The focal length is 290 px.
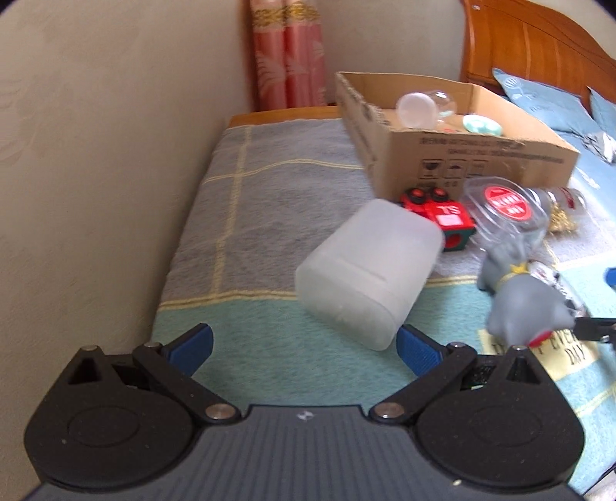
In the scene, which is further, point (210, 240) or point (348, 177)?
point (348, 177)

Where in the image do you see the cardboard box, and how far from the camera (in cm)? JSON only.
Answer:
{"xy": [454, 139], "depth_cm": 18.7}

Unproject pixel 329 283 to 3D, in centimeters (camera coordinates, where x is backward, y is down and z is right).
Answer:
(-14.5, 1.2, 1.3)

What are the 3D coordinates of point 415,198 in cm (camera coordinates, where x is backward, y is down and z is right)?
(-20.8, -4.7, 8.6)

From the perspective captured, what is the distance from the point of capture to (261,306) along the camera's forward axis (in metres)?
0.183

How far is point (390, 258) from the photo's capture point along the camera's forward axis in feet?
0.494

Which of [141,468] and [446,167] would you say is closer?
[141,468]

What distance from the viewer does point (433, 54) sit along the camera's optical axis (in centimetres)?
102.5

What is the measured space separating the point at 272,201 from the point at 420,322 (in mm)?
159

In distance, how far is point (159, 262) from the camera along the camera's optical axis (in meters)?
0.215

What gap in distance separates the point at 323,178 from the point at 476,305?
179mm

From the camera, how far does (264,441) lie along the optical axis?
4.9 cm

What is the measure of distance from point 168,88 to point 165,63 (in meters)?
0.027

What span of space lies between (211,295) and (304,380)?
8.7cm

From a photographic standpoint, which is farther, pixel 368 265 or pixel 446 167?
pixel 446 167

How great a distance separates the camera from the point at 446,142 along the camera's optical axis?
7.44 inches

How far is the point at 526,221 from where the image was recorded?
0.172 m

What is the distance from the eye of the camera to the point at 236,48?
46.8 centimetres
